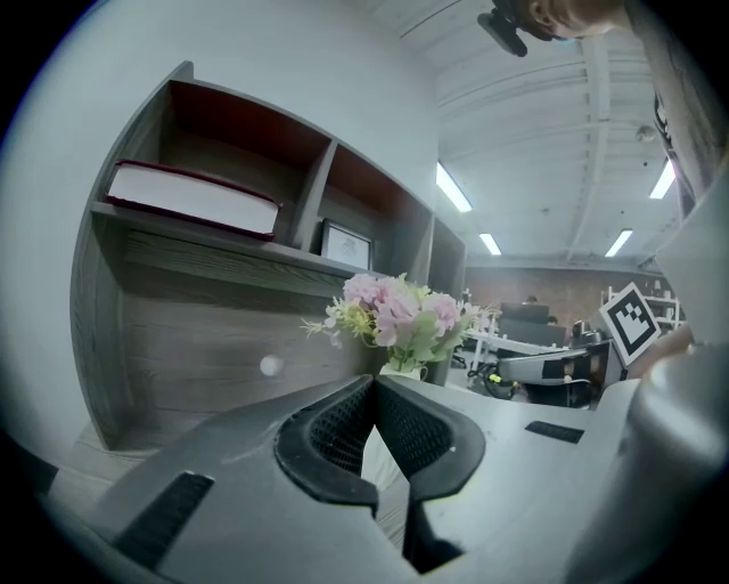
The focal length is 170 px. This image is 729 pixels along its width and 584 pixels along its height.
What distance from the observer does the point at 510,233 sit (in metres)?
2.60

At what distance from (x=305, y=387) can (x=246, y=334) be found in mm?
193

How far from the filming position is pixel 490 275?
11.475 feet

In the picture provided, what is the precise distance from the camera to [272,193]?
29.6cm

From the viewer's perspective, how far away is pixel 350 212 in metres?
0.42

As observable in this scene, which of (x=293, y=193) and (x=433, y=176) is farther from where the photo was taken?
(x=433, y=176)

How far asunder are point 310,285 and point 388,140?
561mm

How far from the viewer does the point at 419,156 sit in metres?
0.59

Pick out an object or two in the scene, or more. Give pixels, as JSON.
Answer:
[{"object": "book", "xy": [195, 200]}]

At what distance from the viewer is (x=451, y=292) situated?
2.011 feet

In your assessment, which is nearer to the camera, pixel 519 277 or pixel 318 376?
pixel 318 376

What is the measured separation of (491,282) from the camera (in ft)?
11.27

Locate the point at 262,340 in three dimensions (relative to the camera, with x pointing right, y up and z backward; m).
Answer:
(-0.213, -0.099, -0.313)

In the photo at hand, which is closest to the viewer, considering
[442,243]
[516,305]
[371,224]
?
[371,224]

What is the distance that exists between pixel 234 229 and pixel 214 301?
7.23 inches

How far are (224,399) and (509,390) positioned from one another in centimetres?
227.8

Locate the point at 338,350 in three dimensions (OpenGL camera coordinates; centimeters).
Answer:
(-7.3, -15.3, -43.1)

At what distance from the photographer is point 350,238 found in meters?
0.41
